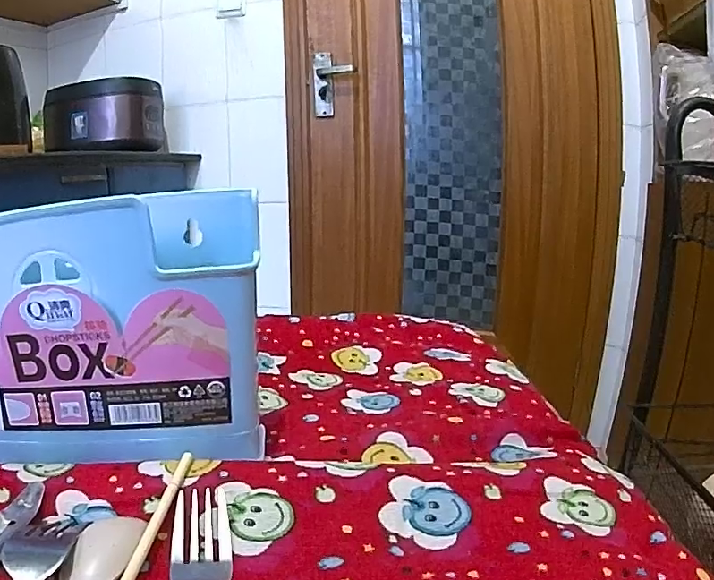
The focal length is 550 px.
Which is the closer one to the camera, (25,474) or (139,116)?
(25,474)

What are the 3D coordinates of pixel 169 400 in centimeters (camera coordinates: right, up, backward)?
(-9.0, -5.2, -24.9)

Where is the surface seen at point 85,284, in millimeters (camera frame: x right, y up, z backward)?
(-122, 7, -230)

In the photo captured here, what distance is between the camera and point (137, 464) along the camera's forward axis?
235 mm

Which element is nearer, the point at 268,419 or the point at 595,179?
the point at 268,419

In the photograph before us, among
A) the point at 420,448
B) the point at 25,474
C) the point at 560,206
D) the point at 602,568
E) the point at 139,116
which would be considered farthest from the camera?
the point at 560,206

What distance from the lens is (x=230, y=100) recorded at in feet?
4.760

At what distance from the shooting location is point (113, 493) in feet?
0.698

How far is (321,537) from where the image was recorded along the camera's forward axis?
7.66 inches

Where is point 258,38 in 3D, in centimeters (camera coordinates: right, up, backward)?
(-23.5, 71.3, -140.3)

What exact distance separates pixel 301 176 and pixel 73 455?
1.253 meters

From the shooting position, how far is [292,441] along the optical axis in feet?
0.981

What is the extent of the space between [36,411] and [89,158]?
0.934 meters

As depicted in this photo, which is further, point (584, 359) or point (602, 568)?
point (584, 359)

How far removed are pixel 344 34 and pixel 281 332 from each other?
3.754 ft

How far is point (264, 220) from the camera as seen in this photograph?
150.3 cm

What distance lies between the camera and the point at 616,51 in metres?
1.245

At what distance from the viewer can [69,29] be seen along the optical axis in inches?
57.48

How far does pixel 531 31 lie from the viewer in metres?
1.277

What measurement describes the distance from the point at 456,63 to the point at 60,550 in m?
1.413

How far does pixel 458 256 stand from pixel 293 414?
1.148 meters

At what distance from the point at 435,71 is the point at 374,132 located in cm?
23.6

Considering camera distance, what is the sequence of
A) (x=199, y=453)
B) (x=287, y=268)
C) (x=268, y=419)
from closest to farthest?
(x=199, y=453) → (x=268, y=419) → (x=287, y=268)
